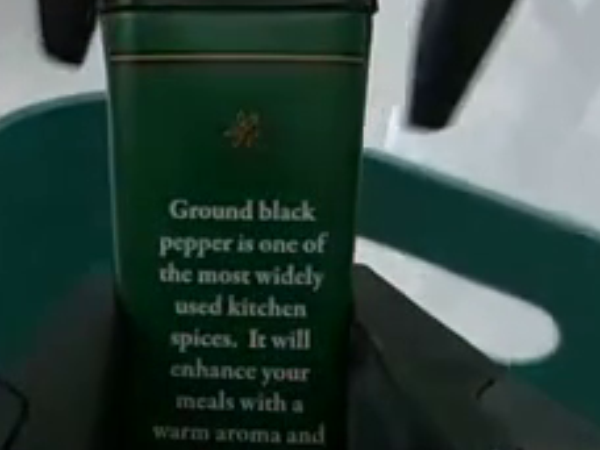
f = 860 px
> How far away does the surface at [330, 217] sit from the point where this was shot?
92mm, roughly.
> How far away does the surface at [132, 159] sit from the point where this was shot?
89mm, roughly.
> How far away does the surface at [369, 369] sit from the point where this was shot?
82mm, roughly.
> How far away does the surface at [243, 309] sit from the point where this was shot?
92mm, roughly.
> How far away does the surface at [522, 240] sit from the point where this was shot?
183mm, roughly.
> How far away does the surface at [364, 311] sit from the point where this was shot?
92mm, roughly.
